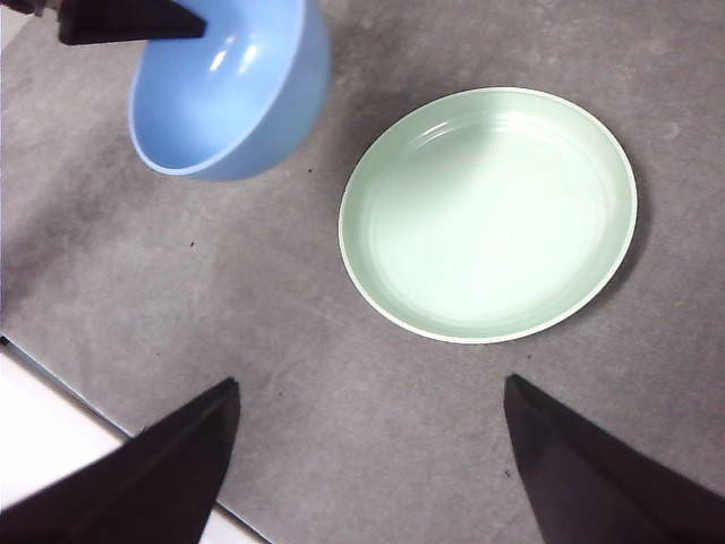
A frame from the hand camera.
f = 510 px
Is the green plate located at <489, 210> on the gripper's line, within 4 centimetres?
No.

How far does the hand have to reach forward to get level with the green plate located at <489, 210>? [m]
Around 0.26 metres to go.

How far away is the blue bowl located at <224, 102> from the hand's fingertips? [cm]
roughly 29 centimetres

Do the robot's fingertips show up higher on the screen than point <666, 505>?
Yes.

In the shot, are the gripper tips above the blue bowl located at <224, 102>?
No.

